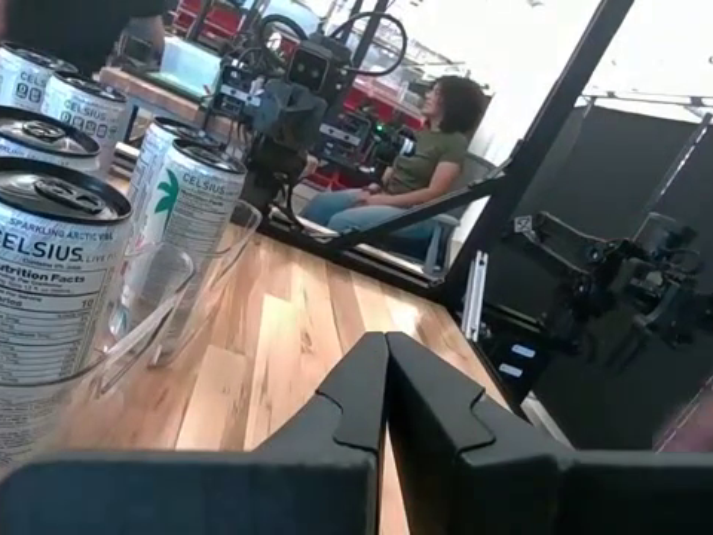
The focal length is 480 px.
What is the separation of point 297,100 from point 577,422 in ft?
8.457

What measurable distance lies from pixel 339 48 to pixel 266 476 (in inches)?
24.45

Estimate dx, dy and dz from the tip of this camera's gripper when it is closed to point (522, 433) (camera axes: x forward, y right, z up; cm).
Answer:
(-4.7, 1.4, -0.1)

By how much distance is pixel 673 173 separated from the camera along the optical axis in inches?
100.94

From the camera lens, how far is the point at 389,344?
0.321 ft

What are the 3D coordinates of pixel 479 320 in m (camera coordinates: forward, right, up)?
(0.760, 0.192, -0.083)

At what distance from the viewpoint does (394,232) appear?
0.797m

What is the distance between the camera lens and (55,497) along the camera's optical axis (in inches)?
1.35

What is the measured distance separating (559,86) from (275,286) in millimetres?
508

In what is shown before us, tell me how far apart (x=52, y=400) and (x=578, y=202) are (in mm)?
3379

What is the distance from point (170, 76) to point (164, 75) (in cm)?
2.5

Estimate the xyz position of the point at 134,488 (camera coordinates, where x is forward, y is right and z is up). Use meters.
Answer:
(0.034, -0.016, -0.016)

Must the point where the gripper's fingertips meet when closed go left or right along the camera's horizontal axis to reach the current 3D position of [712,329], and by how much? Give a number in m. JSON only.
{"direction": "right", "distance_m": 0.512}

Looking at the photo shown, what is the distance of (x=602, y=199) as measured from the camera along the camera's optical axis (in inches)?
116.68

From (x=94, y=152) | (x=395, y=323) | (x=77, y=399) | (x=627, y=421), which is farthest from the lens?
(x=627, y=421)

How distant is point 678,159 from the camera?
8.435 ft

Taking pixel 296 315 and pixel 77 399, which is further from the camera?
pixel 296 315

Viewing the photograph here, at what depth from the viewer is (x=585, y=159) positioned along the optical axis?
326.1 cm

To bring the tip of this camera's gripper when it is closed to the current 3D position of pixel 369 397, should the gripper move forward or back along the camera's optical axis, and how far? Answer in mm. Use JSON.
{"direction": "back", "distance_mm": 37}

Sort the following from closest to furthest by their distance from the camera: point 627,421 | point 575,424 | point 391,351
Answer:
point 391,351, point 627,421, point 575,424

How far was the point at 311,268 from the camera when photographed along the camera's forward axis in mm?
696

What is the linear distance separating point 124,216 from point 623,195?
3142 mm

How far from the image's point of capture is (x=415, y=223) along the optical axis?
772 millimetres

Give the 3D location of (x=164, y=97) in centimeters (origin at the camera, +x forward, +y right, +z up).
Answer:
(161.0, -65.1, 57.5)

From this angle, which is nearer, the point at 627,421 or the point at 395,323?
the point at 395,323

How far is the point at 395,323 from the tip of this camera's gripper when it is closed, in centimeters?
55.3

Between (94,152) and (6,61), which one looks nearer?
(94,152)
